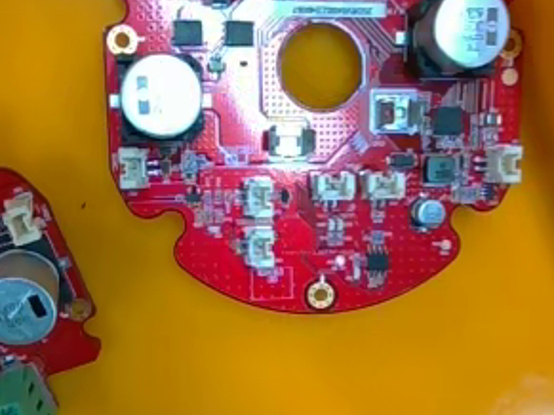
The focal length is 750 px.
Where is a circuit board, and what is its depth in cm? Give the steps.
Location: (261, 195)
Edges: (107, 96), (518, 96)
Size in pixels = 518 - 107 = 411 px
True size: about 9.1 cm
Distance = focal length * true size / size in pixels = 750 * 9.1 / 411 = 16.6 cm
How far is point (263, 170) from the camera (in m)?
0.163
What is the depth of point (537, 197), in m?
0.185
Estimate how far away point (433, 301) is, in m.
0.192
